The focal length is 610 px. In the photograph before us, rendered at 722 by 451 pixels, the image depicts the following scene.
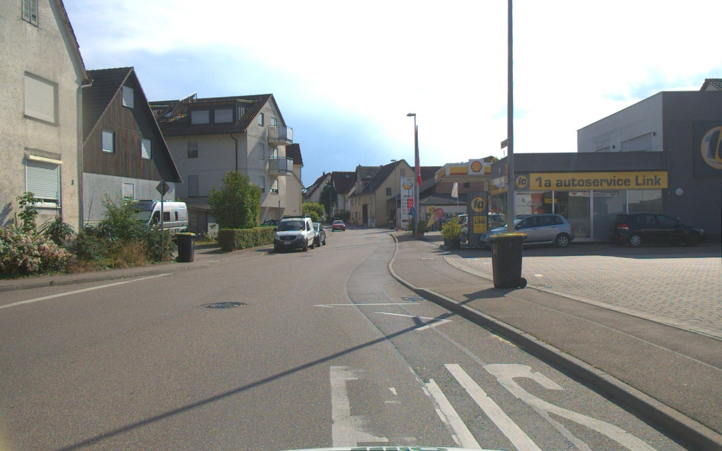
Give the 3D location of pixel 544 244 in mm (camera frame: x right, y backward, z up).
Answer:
(8325, -28406, -994)

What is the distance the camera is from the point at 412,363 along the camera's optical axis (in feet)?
21.4

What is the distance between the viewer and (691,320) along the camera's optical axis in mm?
7970

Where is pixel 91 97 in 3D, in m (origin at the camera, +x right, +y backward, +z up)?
(-15.91, -35.05, 6.82)

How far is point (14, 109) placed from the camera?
18.9 metres

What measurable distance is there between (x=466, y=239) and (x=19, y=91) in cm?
2219

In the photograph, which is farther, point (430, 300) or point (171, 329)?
point (430, 300)

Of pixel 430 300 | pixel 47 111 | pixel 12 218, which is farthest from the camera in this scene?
pixel 47 111

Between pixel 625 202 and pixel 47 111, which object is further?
pixel 625 202

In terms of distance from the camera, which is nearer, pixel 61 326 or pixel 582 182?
pixel 61 326

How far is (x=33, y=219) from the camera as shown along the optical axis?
19.0m

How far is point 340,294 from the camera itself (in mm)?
12477

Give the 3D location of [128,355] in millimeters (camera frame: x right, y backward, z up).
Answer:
(-2716, -6923, -1452)

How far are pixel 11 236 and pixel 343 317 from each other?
35.8 ft

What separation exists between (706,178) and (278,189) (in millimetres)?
37796

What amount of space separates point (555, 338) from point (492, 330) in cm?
141

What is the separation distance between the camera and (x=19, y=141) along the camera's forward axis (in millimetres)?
19061

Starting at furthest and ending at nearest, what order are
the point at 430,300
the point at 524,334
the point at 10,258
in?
the point at 10,258
the point at 430,300
the point at 524,334

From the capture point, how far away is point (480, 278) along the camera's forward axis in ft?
47.2

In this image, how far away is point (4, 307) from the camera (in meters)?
10.9

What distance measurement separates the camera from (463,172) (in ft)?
157

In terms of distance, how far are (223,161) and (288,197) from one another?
19309 mm

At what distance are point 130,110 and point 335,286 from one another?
90.6 ft
